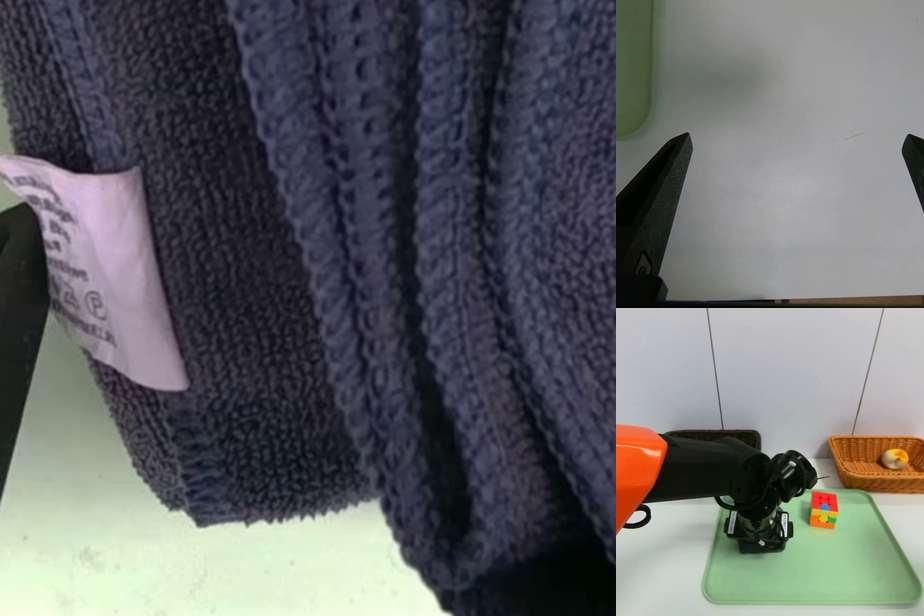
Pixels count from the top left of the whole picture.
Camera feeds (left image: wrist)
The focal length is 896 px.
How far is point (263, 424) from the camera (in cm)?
10.0
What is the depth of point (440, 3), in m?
0.068
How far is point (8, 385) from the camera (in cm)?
10.1
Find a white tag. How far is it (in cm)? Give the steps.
Position in the image: (113, 272)
Edges: (63, 169), (168, 391)
Span in the image = sqrt((168 - 63)^2 + (391 - 169)^2) = 246 px
Real span: about 2.8 cm
Depth = focal length * real span / span in the image = 896 * 2.8 / 246 = 10.2 cm
